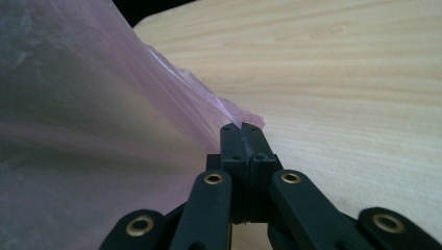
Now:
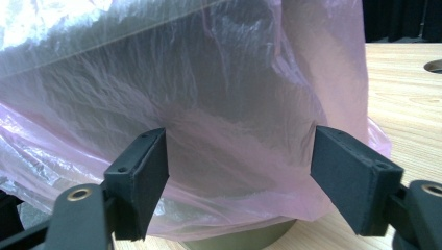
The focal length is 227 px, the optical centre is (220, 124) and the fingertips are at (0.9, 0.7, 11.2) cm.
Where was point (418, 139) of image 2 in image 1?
[321, 91]
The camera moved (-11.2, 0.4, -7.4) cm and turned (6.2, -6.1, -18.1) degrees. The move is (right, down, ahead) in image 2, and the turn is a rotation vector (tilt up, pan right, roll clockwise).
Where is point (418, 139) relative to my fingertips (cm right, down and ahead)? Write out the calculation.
Same point in image 1: (321, 91)
Lens distortion: small
With the camera's turn undone = (321, 91) rotated by (-6.2, 6.1, 18.1) degrees = (353, 153)
Disparity in x = 353 − 418 = -65 px
Pixels from centre = 353 − 220 = 133 px
Depth = (focal length × move right − pixels from centre × move ahead) ÷ disparity = (227 × (-11.2) − 133 × (-7.4)) ÷ (-65) = (-2542.4 − (-984.2)) ÷ (-65) = -1558.2 ÷ (-65) = 24.0 cm
Right of the camera ≈ 21.1 cm
Down from the camera ≈ 1.5 cm
Offset = (right, down, depth) − fingertips = (21.1, 1.5, 24.0) − (0.9, 0.7, 11.2) = (20.2, 0.8, 12.8) cm
Is that point where the fingertips would close? no
